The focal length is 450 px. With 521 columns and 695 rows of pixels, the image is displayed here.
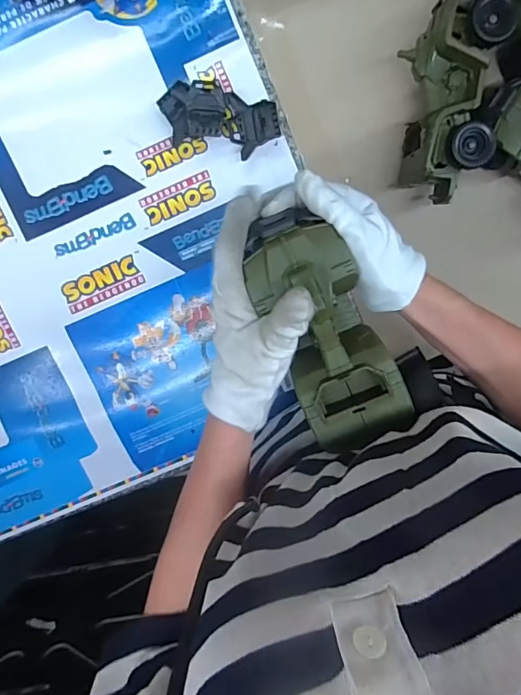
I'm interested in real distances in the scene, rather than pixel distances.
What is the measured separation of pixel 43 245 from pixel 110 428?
0.23 m

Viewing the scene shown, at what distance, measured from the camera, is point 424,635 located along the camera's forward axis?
0.593 ft

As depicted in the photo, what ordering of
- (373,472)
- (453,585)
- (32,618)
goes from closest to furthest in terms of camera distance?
(453,585)
(373,472)
(32,618)

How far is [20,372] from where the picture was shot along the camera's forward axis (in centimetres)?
54.2

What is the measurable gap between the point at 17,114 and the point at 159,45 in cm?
17.7

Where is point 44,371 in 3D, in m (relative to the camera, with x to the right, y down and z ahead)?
(-0.263, 0.028, 0.540)

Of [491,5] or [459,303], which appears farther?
[491,5]

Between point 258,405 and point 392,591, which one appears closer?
point 392,591

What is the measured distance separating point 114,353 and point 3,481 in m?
0.22

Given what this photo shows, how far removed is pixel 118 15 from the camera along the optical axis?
461 millimetres

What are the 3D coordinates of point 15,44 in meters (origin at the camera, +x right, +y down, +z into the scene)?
(-0.268, -0.332, 0.464)

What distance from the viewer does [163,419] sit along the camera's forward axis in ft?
1.82

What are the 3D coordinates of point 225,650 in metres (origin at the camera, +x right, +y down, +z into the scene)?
(-0.015, 0.133, 0.205)

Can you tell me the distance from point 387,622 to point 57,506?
50.5 centimetres

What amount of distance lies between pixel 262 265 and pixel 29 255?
333 millimetres

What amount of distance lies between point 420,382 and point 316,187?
0.566 feet

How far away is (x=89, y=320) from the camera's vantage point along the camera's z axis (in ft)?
1.74

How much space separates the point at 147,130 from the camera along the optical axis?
0.48 meters

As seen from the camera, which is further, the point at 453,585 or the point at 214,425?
the point at 214,425

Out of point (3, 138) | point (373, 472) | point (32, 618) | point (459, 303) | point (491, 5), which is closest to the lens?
point (373, 472)

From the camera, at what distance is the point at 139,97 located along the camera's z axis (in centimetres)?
47.8

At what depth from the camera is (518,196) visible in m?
0.51

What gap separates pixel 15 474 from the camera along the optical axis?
0.56m
